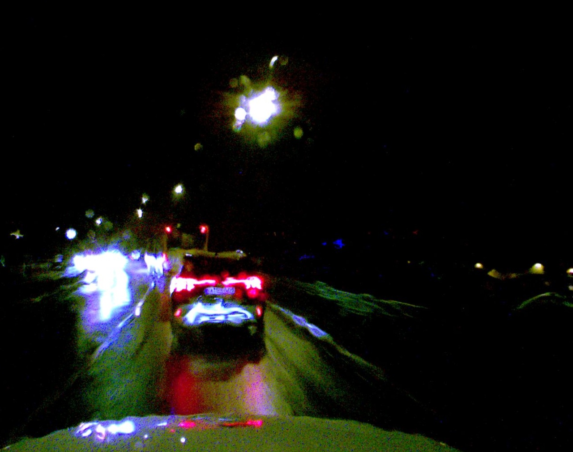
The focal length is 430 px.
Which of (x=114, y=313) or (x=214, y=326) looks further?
(x=114, y=313)

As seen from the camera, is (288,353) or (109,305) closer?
(288,353)

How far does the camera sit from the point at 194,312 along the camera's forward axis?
6.85 meters

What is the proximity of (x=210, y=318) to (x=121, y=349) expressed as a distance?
1.47 m

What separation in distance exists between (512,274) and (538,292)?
2.04 feet

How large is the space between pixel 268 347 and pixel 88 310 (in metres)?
6.44

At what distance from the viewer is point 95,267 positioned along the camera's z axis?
5519cm

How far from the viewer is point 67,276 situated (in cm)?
2212

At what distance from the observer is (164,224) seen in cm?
2180

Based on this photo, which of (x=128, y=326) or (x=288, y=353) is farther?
(x=128, y=326)

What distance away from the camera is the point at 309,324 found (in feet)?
28.7

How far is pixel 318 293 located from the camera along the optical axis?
1002 centimetres

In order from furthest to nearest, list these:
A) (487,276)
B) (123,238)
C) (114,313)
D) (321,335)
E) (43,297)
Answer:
(123,238)
(43,297)
(114,313)
(487,276)
(321,335)

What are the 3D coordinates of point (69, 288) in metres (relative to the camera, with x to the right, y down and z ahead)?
(-9.79, 2.75, 18.21)

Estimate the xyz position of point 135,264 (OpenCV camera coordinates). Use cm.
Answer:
(-2093, 518, 5776)

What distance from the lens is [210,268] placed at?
7079 millimetres

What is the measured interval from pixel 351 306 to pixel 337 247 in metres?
51.9

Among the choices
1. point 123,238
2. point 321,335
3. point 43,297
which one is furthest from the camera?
point 123,238

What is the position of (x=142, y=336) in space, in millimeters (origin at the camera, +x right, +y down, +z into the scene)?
(-2641, 2012, 7585)

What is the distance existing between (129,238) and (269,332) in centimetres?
7062

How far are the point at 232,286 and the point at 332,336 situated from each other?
1.88m

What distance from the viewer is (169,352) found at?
22.2 feet

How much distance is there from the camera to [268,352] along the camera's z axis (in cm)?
654
